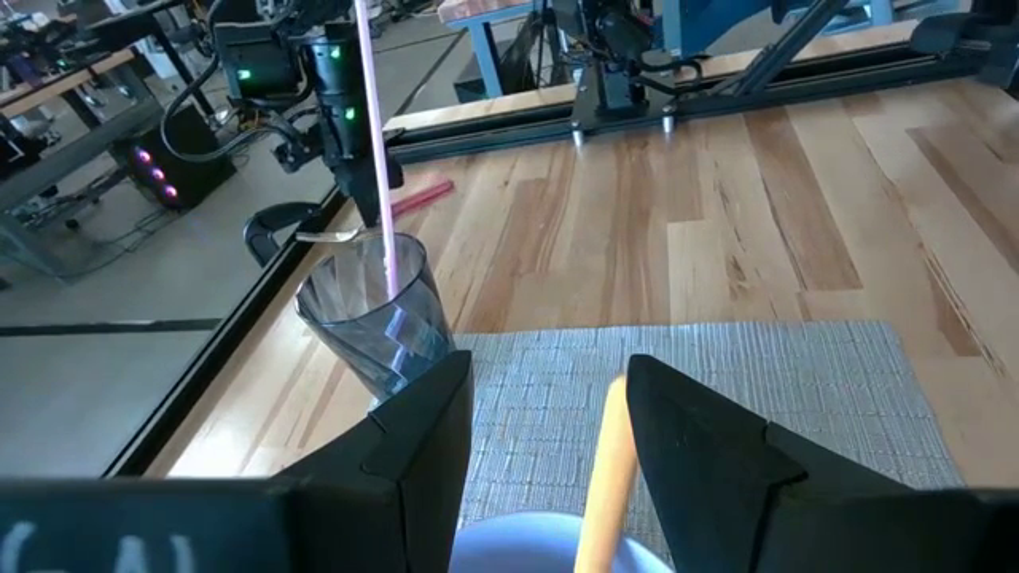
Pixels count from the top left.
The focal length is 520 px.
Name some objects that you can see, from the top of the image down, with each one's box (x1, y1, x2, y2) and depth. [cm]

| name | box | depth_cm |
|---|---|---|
| clear plastic cup | [296, 232, 455, 403] | 33.7 |
| gray woven placemat | [457, 322, 962, 562] | 33.2 |

